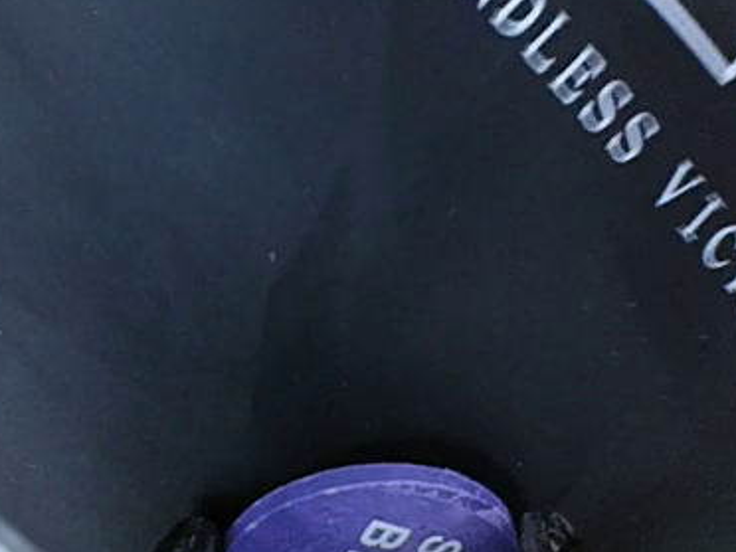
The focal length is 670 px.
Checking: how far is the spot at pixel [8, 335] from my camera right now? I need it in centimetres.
About 9.2cm.

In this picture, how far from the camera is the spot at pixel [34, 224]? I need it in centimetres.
About 8.8cm from the camera.

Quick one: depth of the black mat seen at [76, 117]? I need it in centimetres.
8.4cm.

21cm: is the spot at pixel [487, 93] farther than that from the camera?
No

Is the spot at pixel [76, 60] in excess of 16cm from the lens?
No

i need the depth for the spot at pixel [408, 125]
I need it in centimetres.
The spot at pixel [408, 125] sits about 8.6cm away.

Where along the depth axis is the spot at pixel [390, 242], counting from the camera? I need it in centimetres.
9.0cm from the camera.

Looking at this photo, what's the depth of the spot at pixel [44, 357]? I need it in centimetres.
Around 9.4cm.

